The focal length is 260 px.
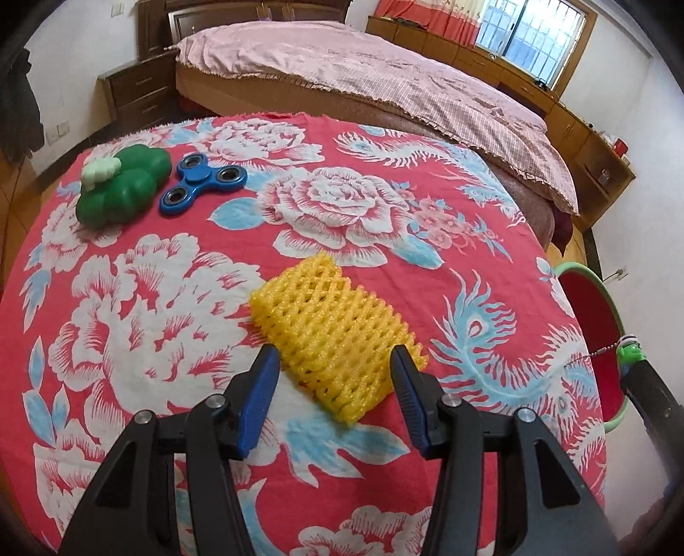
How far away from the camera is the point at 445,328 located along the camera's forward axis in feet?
0.496

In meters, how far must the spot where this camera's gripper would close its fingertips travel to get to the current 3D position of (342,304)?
0.024

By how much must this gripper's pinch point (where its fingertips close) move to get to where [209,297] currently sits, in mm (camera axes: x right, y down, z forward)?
(-72, -26, 4)

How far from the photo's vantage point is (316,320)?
0.125 meters

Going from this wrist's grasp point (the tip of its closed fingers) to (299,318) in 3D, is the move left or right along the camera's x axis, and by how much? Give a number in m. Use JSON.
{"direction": "left", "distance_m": 0.018}

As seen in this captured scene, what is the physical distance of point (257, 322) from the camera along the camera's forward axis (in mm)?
126

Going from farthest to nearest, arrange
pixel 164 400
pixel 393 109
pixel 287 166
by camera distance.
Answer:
pixel 393 109 > pixel 287 166 > pixel 164 400

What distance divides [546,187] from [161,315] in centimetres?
77.5

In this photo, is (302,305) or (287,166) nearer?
(302,305)

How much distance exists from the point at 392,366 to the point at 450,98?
84.3 cm

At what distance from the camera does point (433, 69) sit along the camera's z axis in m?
1.074

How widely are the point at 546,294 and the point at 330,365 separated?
21.1 cm

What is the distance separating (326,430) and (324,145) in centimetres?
24.0

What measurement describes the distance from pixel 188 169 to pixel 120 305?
0.123 metres

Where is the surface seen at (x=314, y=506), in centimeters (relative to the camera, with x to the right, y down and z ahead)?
(-1.1, 10.4, 8.9)

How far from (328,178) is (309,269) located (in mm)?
106

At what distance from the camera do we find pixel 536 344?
0.158 metres

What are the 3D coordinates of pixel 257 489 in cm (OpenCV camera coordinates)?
(-3.8, 9.5, 8.9)

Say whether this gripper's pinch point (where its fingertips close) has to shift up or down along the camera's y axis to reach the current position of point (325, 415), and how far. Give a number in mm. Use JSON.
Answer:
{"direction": "down", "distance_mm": 28}

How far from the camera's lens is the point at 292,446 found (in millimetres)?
104

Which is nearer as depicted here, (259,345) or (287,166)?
(259,345)

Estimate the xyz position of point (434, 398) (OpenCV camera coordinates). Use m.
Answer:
(0.032, 0.039, 0.079)

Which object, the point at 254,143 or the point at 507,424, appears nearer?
the point at 507,424

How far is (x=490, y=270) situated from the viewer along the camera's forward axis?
0.187m

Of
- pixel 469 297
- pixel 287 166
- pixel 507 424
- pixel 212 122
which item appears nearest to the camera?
pixel 507 424

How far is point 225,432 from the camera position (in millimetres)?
66

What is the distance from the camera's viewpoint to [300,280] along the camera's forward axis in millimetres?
131
